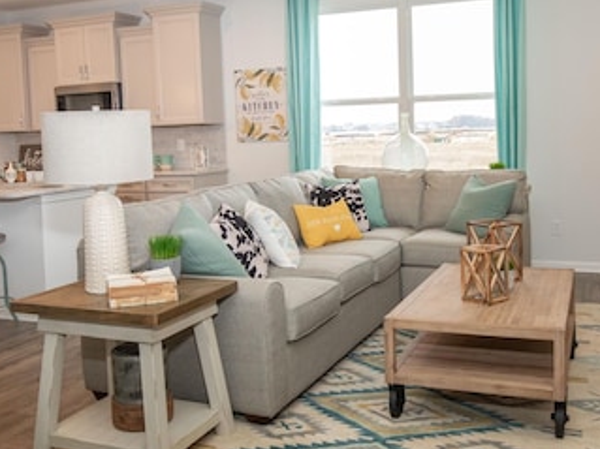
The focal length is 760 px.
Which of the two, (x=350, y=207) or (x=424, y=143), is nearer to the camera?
(x=350, y=207)

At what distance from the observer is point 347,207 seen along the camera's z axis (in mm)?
5333

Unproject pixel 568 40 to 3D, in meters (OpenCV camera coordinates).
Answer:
(2.22, -1.53, 6.19)

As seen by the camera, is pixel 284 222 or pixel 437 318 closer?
pixel 437 318

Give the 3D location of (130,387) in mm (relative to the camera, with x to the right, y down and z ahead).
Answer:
(-628, 618, 2939)

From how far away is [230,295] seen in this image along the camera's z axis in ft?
10.4

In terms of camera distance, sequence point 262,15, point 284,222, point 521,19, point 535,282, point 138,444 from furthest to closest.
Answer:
point 262,15, point 521,19, point 284,222, point 535,282, point 138,444

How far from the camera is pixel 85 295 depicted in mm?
2964

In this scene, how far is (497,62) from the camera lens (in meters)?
6.38

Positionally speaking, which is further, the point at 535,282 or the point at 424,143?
the point at 424,143

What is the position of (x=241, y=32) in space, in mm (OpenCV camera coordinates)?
(-535, -1835, 7636)

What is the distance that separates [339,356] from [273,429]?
2.79 ft

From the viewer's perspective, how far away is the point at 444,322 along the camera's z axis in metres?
3.01

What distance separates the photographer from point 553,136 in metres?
6.33

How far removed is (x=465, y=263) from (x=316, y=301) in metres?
0.70

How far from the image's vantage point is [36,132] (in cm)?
888

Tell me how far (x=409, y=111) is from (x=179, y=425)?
466 cm

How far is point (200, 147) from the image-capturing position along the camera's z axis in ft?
25.9

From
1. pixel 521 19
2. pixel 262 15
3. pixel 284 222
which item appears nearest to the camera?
pixel 284 222

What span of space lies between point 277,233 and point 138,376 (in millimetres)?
1519

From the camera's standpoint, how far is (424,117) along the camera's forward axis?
22.8ft

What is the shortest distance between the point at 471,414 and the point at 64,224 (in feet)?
12.2

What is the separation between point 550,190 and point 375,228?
5.83 ft
